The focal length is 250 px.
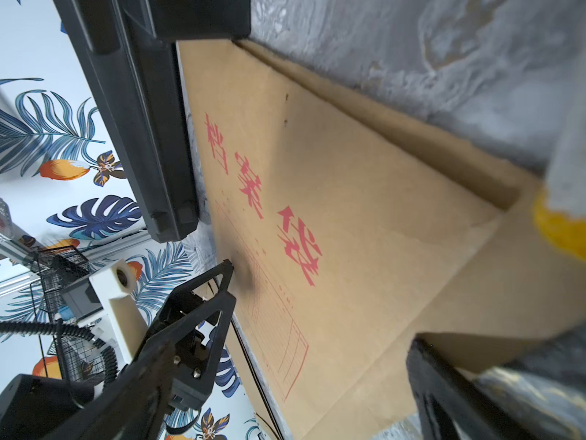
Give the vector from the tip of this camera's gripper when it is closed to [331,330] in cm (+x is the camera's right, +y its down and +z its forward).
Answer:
(2.2, 1.2, 5.1)

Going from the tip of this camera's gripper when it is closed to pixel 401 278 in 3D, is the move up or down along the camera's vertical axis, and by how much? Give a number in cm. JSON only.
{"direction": "up", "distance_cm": 2.9}

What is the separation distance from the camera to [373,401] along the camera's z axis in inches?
5.27

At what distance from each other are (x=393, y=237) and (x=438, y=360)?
0.039 metres

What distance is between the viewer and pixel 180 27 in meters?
0.106

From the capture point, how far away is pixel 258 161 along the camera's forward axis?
0.155 m

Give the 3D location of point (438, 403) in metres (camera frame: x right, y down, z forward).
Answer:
(0.048, 0.057, 0.082)

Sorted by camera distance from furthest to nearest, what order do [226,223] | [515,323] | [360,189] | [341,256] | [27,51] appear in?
[27,51] > [226,223] > [341,256] > [360,189] > [515,323]

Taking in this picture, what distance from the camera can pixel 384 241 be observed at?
3.59 inches

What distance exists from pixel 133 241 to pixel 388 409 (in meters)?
1.022

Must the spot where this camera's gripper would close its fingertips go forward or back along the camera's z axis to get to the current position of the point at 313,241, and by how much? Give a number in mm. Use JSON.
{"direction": "forward", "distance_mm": 35}

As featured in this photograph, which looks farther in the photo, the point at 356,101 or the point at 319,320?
the point at 319,320

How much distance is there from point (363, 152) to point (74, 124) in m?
0.671

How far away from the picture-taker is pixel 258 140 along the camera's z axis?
0.475ft

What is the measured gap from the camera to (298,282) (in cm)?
16.3

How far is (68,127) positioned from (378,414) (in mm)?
702

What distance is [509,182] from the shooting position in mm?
55

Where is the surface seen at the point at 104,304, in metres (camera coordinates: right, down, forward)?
(-0.165, 0.069, 0.216)

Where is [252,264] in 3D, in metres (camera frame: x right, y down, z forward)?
(-0.040, 0.040, 0.240)

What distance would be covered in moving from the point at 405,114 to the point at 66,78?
0.623 meters

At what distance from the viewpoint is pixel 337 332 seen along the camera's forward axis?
0.140m

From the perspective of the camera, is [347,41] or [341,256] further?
[341,256]

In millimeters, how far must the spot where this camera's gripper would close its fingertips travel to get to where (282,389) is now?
242

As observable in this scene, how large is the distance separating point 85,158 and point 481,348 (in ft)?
2.548

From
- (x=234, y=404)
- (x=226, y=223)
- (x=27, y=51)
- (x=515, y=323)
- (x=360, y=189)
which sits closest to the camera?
(x=515, y=323)

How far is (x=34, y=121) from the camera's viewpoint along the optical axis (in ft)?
1.549
